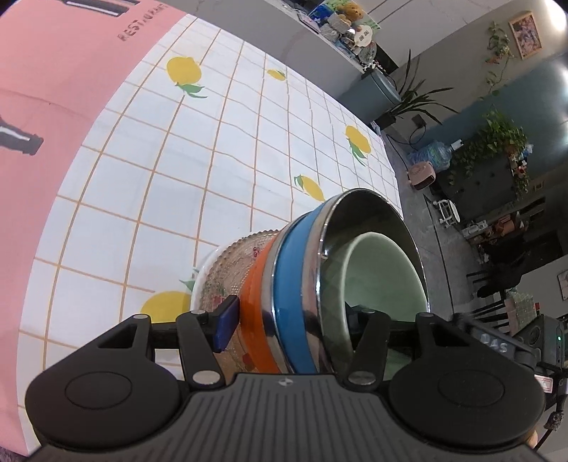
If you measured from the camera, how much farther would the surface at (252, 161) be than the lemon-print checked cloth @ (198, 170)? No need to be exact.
0.05 m.
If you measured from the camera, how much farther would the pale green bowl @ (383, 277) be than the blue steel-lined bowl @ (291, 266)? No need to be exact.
0.05 m.
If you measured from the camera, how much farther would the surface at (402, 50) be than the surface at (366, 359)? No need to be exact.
1.26 m.
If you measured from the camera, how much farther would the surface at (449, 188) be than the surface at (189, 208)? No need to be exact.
2.07 m.
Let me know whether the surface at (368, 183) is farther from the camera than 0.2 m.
Yes.
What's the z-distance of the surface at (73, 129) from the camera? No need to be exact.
0.15 m.
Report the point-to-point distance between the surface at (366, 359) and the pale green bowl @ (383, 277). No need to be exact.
0.10 m.
